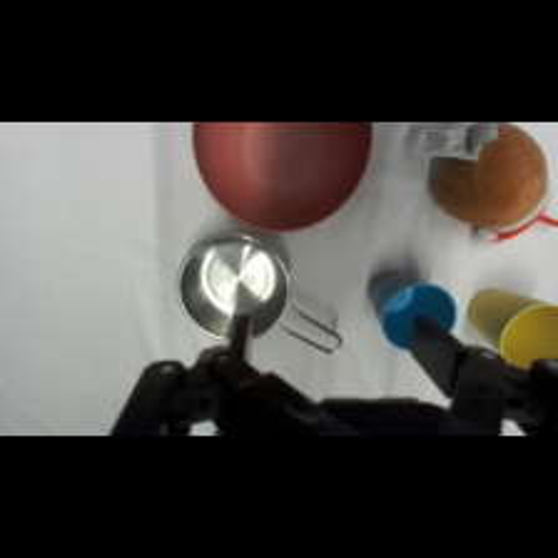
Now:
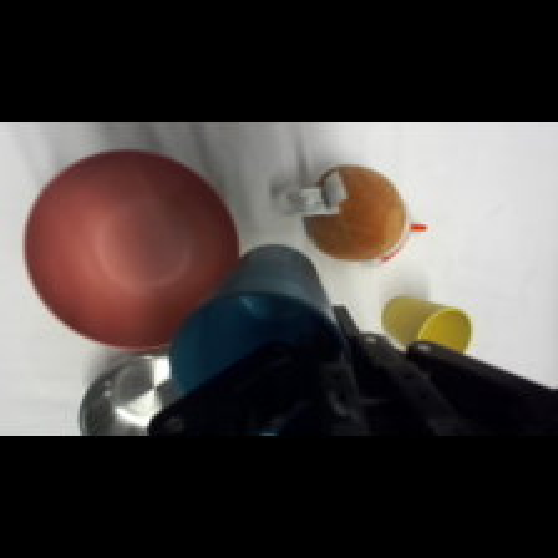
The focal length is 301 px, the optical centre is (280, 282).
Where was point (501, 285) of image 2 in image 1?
out of view
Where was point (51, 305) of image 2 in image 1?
[199, 162]
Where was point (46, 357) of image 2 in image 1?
[171, 214]
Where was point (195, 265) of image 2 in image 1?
[315, 178]
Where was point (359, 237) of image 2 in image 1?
[489, 192]
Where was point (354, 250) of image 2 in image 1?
[477, 206]
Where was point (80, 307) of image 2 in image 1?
[217, 175]
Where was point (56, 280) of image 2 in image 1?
[208, 145]
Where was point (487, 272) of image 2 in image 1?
out of view
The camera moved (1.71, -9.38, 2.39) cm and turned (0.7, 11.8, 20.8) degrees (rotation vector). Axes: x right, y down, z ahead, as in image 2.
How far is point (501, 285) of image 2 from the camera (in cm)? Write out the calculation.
In image 1: out of view, so can't triangulate
Estimated depth ≈ 47.5 cm
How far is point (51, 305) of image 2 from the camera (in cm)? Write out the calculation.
In image 1: (199, 162)
Lens distortion: small
With the camera's turn undone = (199, 162) rotated by (-0.7, -11.8, -20.8) degrees = (88, 206)
Parallax in y = 206 - 305 = -99 px
Pixels from centre = 206 - 282 = -76 px
Depth = (focal length × move down - pixels from centre × move ahead) / parallax = (301 × (-9.38) - (-76) × 2.39) / (-99) = (-2823.38 - (-181.64)) / (-99) = -2641.74 / (-99) = 26.7 cm
